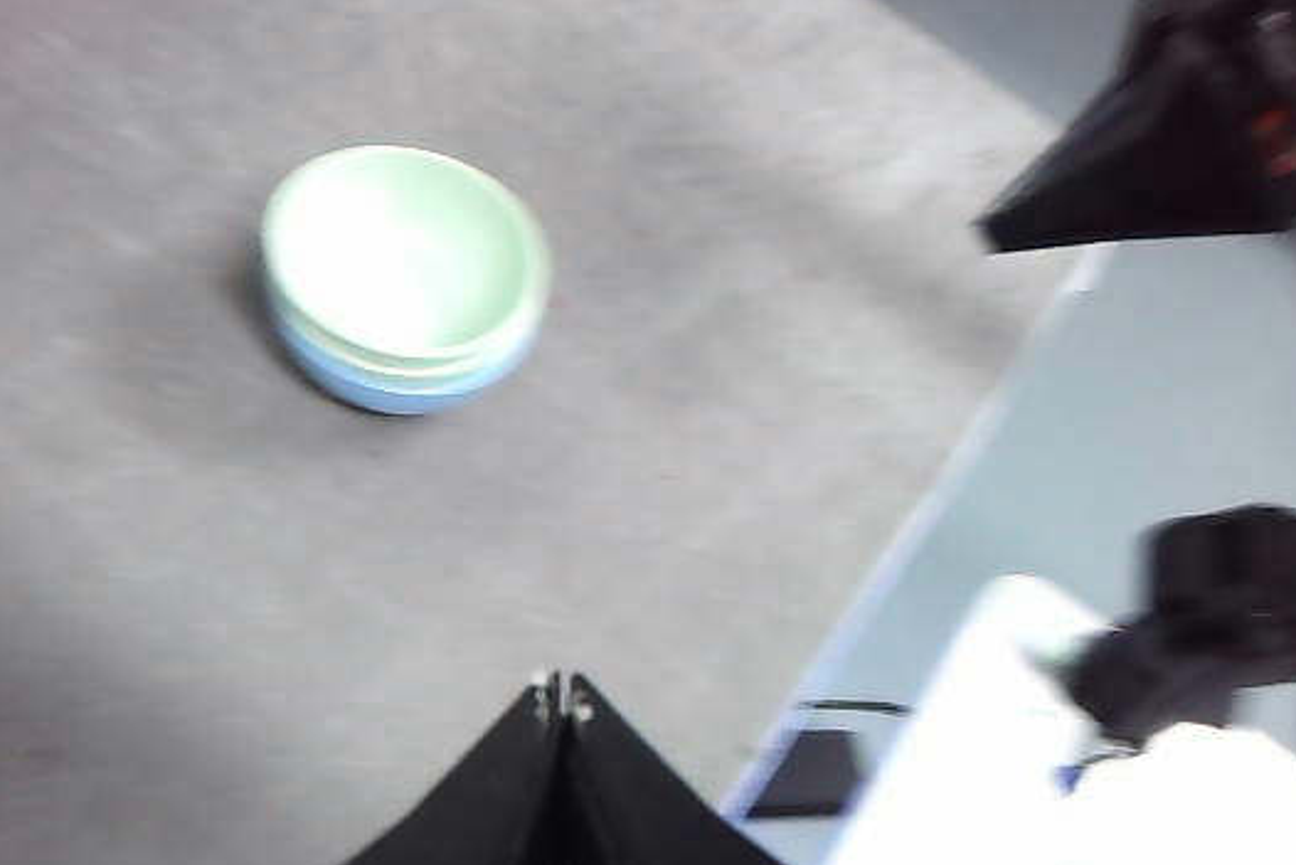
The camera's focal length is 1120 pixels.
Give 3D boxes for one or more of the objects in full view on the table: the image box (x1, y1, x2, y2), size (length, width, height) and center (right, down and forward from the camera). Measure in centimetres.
blue bowl: [273, 313, 535, 416]; [14.2, 4.5, 4.4]; [-13.0, -3.0, 60.3] cm

